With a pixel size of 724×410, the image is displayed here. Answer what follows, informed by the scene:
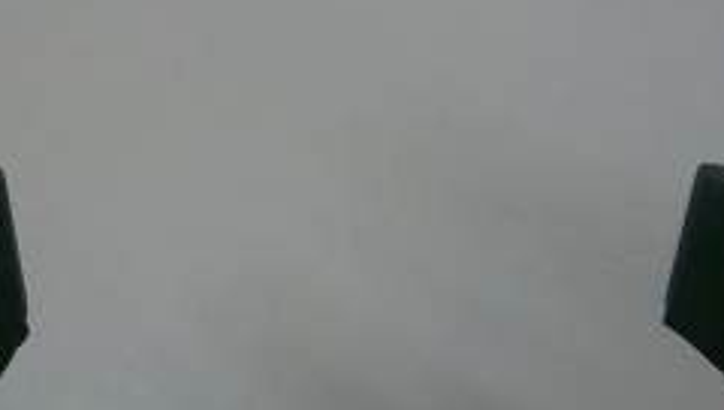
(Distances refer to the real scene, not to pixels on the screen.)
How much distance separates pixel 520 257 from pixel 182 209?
92 millimetres

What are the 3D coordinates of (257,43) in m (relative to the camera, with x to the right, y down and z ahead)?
(-0.038, -0.058, 0.231)

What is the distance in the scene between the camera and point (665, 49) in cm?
20.5

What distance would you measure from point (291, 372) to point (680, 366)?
0.081m

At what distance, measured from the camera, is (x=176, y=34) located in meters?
0.241

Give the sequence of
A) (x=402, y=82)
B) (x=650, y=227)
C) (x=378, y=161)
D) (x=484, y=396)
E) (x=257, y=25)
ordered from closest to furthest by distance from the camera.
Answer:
(x=484, y=396) < (x=650, y=227) < (x=378, y=161) < (x=402, y=82) < (x=257, y=25)

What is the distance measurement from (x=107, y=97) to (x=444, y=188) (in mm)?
123

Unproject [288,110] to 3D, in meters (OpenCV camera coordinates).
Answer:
(-0.024, -0.030, 0.206)

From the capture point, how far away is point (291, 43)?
229mm

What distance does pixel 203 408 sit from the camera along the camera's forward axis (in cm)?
14.4

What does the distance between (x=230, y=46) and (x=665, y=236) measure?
5.99 inches

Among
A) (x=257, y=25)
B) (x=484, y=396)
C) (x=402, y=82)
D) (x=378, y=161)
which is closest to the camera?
(x=484, y=396)

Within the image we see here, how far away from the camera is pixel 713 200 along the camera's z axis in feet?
0.281

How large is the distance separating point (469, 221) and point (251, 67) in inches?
3.85

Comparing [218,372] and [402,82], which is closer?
[218,372]

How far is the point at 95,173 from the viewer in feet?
0.646

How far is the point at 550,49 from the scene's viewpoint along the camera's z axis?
0.211 metres

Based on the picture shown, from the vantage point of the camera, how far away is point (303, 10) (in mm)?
242

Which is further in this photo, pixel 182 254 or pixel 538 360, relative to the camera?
pixel 182 254

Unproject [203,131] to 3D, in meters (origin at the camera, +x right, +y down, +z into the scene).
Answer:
(-0.050, -0.023, 0.204)

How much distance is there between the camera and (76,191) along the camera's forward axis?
19.3 cm

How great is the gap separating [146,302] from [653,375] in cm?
11.7

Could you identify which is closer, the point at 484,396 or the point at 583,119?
the point at 484,396
